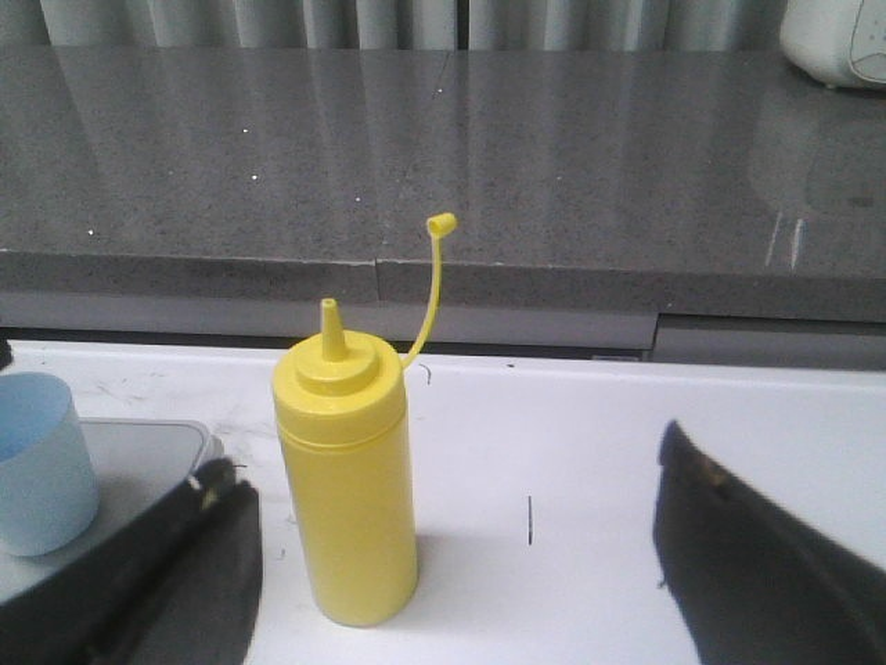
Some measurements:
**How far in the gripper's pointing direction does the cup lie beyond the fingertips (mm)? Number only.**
196

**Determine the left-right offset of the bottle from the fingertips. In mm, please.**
left 47

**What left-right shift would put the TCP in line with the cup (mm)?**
left 201

